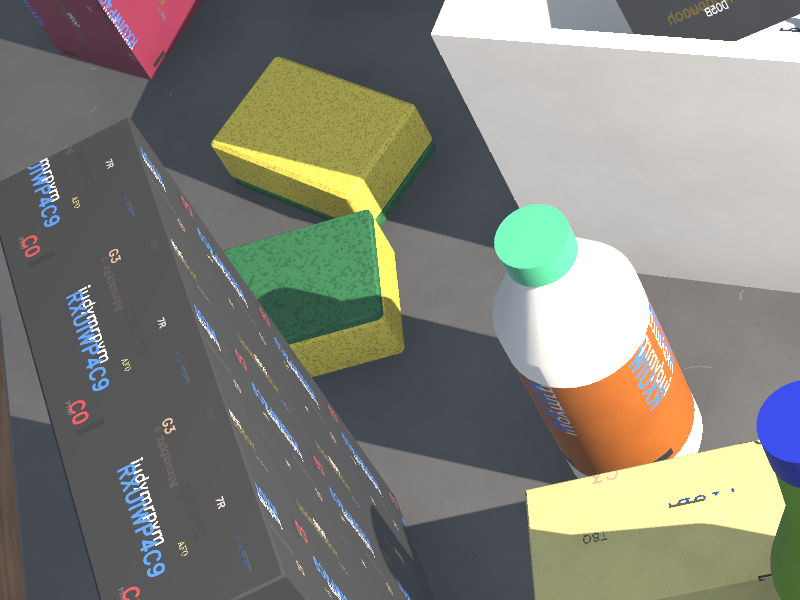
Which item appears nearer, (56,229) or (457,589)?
(56,229)

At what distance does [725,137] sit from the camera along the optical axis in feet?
3.136

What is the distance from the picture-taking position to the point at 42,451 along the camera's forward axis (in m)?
1.137

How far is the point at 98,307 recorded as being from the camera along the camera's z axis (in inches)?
31.00

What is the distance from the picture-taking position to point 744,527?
902 mm

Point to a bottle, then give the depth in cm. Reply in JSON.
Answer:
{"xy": [589, 347], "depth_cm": 92.5}

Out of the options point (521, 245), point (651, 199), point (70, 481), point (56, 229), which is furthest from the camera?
point (651, 199)

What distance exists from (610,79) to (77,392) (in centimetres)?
28.6

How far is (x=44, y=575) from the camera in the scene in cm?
109.6

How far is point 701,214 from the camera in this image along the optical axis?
1.014 metres

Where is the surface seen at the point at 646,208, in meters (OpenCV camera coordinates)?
(0.107, -0.040, 1.025)

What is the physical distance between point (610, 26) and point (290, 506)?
415 mm

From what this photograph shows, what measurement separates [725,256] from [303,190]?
0.716 ft

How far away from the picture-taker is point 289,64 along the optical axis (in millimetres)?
1173

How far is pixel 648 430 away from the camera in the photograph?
97.7 cm

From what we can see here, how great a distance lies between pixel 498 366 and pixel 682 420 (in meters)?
0.112

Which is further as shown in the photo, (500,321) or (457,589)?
(457,589)

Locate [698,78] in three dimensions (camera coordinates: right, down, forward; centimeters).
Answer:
(11.7, -8.7, 92.6)
